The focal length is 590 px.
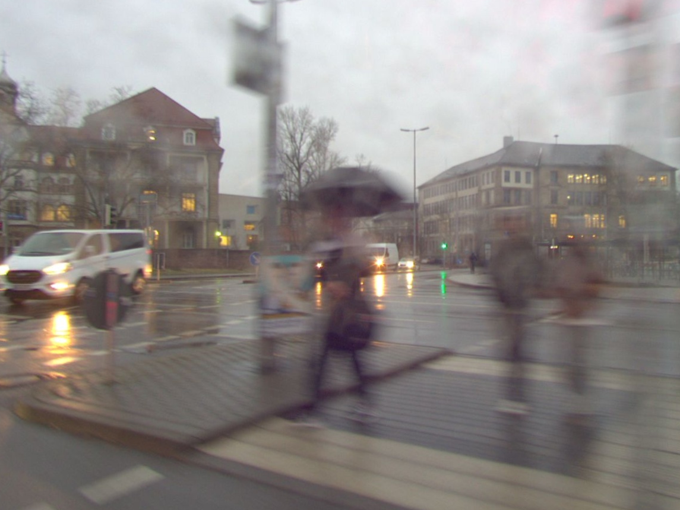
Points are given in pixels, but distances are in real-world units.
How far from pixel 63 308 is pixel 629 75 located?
16.0m

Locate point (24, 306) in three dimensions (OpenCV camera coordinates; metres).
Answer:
(-8.48, 1.33, 17.09)

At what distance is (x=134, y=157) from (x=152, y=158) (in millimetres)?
6234

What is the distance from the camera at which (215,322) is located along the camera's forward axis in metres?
12.6

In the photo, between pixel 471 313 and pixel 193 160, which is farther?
pixel 193 160

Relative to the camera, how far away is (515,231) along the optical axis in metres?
5.35

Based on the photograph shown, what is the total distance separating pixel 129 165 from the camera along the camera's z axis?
6602 centimetres

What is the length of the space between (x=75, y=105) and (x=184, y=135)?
661 inches

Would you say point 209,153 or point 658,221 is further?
point 209,153

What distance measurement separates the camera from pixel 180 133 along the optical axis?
8027 cm

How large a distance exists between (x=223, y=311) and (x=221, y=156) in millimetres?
68705

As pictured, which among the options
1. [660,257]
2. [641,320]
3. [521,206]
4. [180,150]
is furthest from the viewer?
[180,150]

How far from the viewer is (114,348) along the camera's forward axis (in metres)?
18.0

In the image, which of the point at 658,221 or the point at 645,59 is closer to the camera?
the point at 645,59

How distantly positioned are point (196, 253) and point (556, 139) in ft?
212

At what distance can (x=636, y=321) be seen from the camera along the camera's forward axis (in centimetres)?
463

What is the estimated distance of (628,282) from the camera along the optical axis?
4698mm

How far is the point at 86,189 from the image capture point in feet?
243

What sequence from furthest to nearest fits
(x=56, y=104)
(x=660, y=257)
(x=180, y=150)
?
(x=180, y=150)
(x=56, y=104)
(x=660, y=257)

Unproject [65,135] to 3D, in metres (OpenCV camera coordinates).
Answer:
(-26.64, -11.51, 60.77)

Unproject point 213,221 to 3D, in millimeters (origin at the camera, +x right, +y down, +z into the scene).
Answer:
(-16553, -4413, 80393)

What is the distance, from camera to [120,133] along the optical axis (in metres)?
64.7

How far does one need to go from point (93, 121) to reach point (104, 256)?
52.5m
